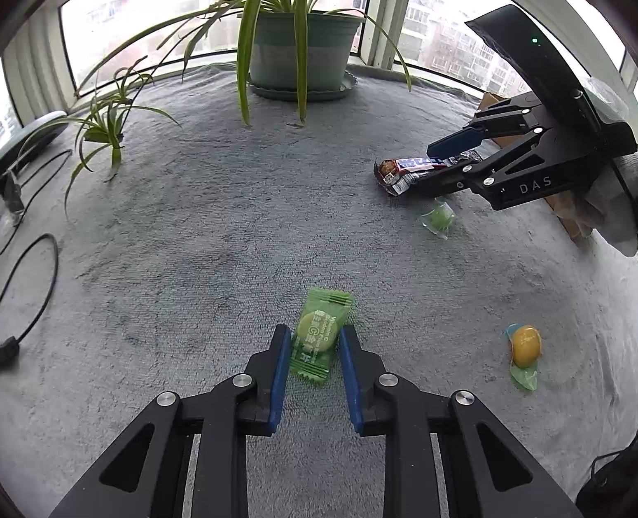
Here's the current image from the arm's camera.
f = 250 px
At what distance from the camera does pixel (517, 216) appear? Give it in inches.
Looks like 8.0 inches.
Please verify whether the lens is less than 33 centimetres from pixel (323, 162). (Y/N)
Y
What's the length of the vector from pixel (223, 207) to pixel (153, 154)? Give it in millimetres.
Around 120 millimetres.
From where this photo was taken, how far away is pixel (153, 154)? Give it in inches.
7.7 inches or so.
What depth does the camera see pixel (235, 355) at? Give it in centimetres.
I'd estimate 11.7 centimetres.
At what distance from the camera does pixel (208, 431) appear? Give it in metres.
It's 0.048 metres away.
